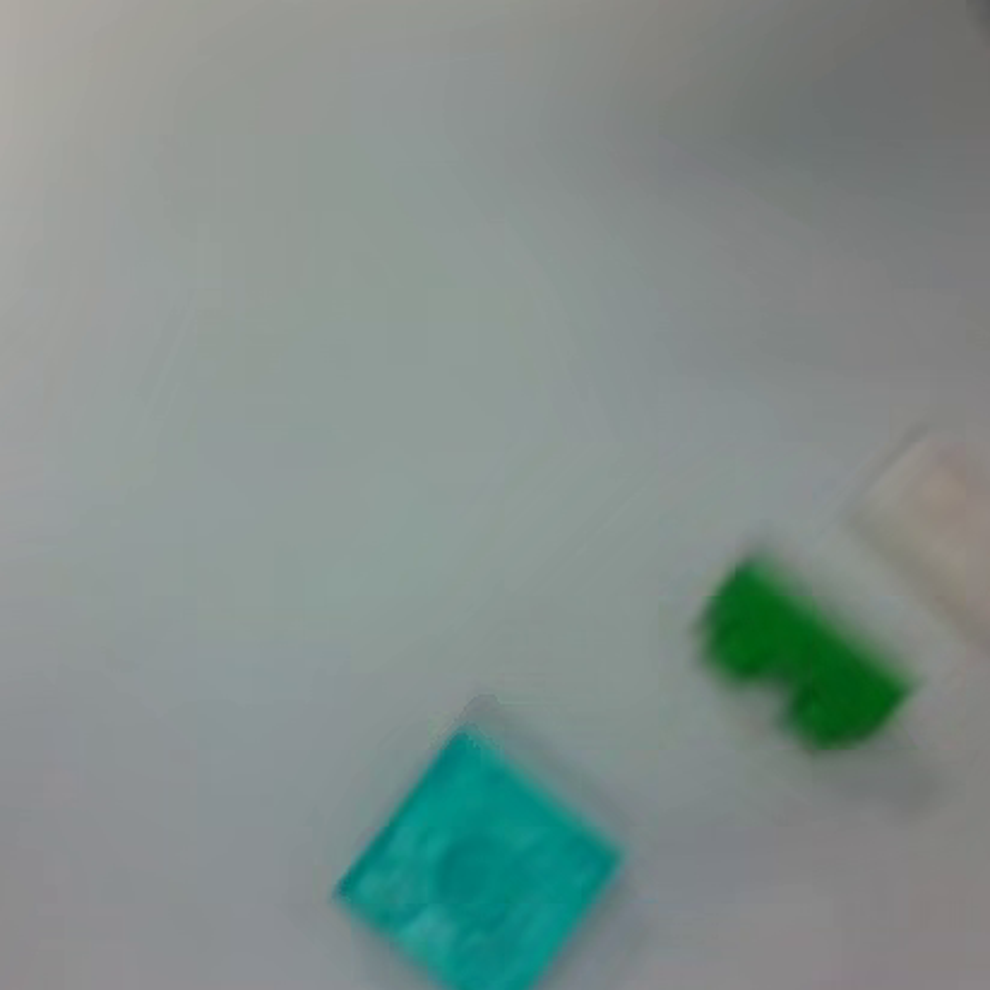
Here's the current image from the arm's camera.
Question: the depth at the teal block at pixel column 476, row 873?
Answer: ~221 mm

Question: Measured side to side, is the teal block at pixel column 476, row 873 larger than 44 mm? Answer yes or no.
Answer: No

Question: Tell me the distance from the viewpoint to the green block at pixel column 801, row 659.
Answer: ~223 mm

